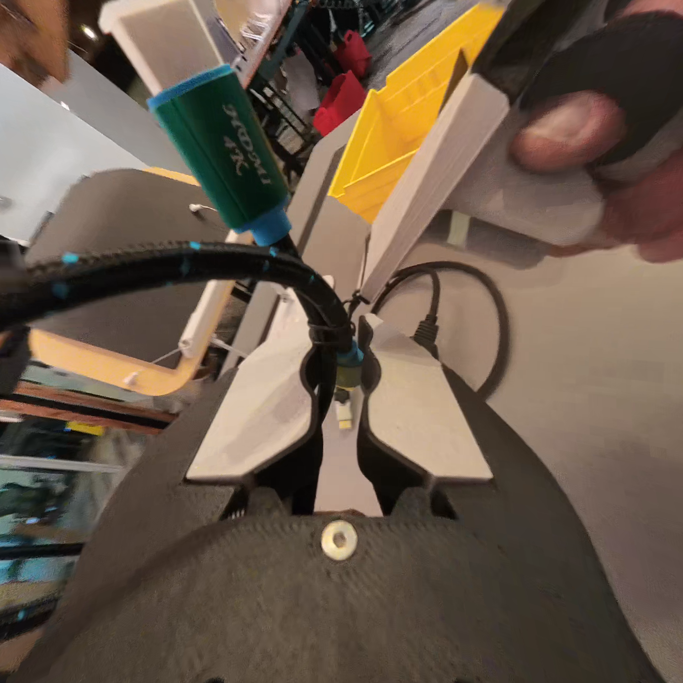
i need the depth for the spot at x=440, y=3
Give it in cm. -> 231.7 centimeters
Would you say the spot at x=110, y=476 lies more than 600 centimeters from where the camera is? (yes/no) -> no
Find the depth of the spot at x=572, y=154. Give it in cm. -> 7.8 centimeters
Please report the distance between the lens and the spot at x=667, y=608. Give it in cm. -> 15.7 centimeters
